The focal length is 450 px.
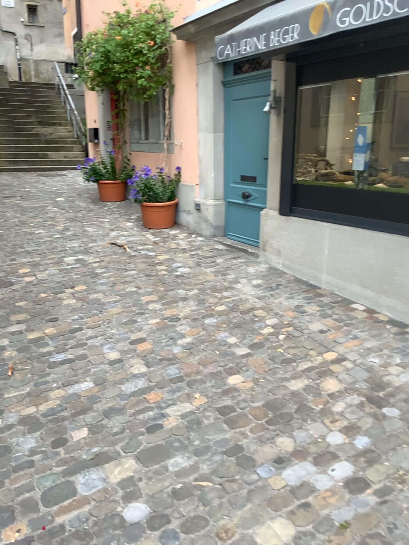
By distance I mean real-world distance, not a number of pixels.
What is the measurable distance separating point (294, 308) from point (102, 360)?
1.58 metres

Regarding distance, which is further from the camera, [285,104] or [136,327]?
[285,104]

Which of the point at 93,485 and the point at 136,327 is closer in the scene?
the point at 93,485

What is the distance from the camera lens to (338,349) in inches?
119

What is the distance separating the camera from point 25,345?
3.07 m

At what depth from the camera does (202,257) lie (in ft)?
16.1

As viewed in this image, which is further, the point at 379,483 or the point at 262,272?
the point at 262,272

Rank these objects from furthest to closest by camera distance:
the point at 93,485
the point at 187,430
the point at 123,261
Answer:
the point at 123,261
the point at 187,430
the point at 93,485

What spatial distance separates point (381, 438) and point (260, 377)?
0.76 meters

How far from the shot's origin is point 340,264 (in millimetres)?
3869

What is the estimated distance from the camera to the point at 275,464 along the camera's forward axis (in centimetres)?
205

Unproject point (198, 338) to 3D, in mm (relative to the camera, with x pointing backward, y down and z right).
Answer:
(-3172, 505, -39)

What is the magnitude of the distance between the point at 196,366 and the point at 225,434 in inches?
25.6

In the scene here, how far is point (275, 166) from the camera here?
4.45m

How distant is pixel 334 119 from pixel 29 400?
138 inches

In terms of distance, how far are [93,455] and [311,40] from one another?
9.21 feet

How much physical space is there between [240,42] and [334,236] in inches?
68.4

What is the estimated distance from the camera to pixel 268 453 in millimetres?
2117

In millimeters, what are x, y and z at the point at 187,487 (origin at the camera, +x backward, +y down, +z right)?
(-1921, 939, -69)

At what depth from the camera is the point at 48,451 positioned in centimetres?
213

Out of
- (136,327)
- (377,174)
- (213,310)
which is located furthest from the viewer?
(377,174)

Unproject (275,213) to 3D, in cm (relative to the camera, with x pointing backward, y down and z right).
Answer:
(-451, -54, 71)

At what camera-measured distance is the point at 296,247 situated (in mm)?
4328
